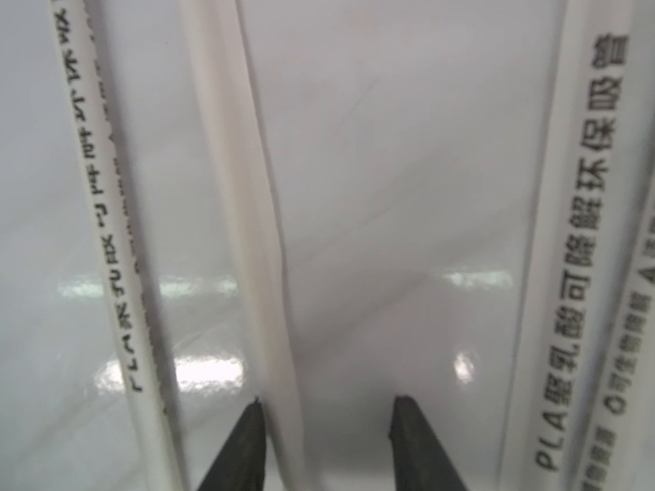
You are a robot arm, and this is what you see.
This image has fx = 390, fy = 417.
- What's the distance to the spot at pixel (45, 90) from the camera position, in inches? Digits only.
= 3.4
- How far is the spot at pixel (624, 187) away from the spot at pixel (53, 402), in inches? Digits only.
= 5.8
- How far away does the spot at pixel (88, 86) sit from the point where this was shot, in inches? Digits only.
= 3.4
- Which has the larger distance to the camera, the spot at pixel (624, 187) or the spot at pixel (53, 402)?
= spot at pixel (53, 402)
- how far between the spot at pixel (464, 216) and the spot at pixel (88, 86)
Use inches. Digits only.
= 3.5
- How far does the camera sit from the spot at pixel (106, 248), in inches? Digits only.
= 3.7
